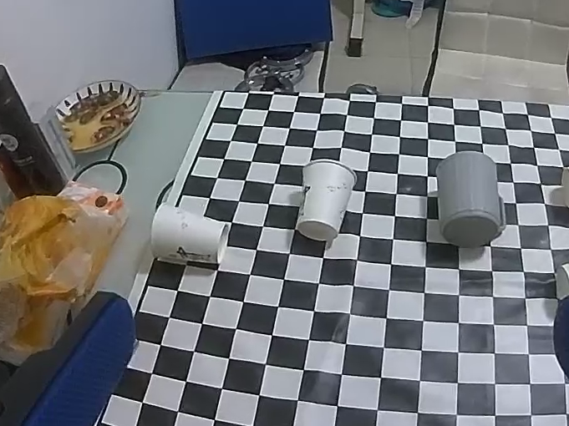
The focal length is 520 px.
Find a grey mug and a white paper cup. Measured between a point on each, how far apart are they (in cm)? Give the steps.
Grey mug: at (468, 199), depth: about 62.3 cm
White paper cup: at (326, 199), depth: about 65.4 cm
Difference across the image: about 17.7 cm
Depth difference = 65.4 - 62.3 = 3.1 cm
Total distance = sqrt(difference across the image^2 + depth difference^2) = sqrt(17.7^2 + 3.1^2) = 18.0 cm
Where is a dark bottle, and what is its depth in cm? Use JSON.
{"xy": [17, 130], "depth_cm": 57.6}
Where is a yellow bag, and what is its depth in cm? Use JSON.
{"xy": [46, 272], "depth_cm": 44.6}
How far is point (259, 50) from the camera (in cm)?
148.9
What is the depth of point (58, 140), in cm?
70.7
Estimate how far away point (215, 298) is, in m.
0.613
